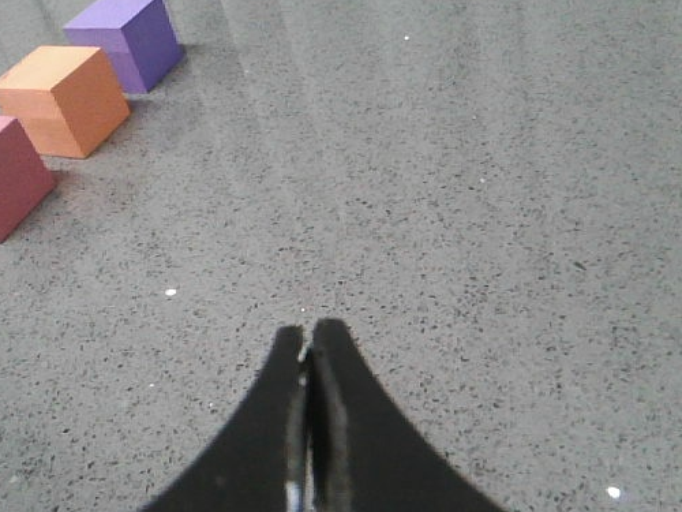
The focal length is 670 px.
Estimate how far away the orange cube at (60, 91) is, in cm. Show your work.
Physical size ~ 8.7 cm
Opposite edges: (30, 53), (101, 142)
Size in the image = sqrt((101 - 30)**2 + (142 - 53)**2) = 114 px
Depth = focal length * physical size / size in the image = 670 * 8.7 / 114 = 51.1 cm
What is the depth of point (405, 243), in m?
0.36
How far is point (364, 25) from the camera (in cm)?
57.2
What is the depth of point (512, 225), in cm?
35.8
